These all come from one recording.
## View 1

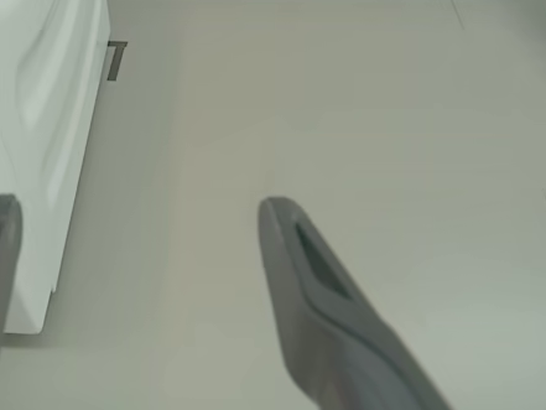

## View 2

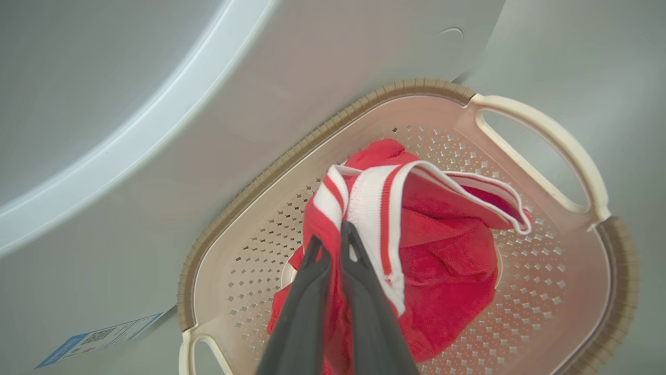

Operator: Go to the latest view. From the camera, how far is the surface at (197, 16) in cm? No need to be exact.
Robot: 12
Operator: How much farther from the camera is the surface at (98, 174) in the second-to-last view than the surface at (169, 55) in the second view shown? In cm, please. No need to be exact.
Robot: 51
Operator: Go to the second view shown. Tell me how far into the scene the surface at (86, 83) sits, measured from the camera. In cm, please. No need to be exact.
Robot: 12
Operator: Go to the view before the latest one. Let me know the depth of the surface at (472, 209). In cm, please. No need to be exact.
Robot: 66
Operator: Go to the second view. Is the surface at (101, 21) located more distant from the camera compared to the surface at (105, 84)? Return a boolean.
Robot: false
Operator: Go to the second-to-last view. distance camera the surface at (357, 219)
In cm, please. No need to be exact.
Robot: 64
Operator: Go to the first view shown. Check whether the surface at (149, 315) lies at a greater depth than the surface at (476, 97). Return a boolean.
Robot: false
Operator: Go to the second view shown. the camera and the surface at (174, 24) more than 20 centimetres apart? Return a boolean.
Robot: false
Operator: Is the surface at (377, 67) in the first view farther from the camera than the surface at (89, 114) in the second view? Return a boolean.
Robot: true
